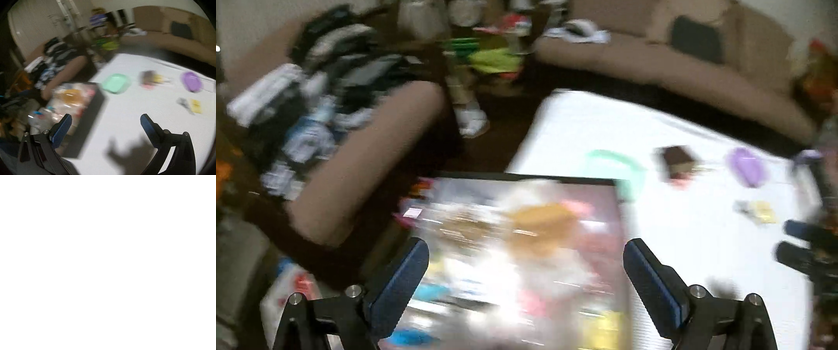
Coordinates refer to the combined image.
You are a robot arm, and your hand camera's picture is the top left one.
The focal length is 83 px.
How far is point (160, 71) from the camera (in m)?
0.396
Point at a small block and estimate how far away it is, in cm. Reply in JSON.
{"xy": [148, 76], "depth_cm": 34.8}
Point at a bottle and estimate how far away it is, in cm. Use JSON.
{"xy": [71, 97], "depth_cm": 33.3}
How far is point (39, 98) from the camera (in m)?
0.669
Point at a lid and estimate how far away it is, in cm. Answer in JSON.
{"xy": [117, 83], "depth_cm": 46.3}
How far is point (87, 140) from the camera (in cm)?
29.6
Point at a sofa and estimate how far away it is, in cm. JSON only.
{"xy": [162, 39], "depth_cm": 69.7}
